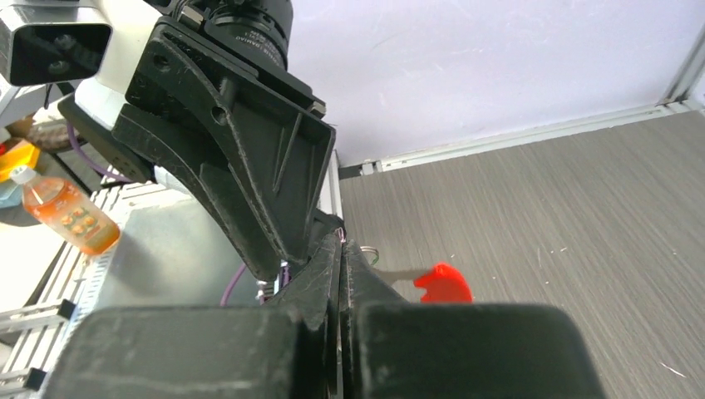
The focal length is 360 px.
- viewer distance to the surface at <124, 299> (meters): 0.632
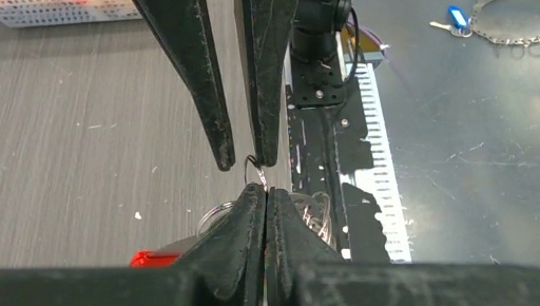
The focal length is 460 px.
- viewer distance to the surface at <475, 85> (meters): 0.632
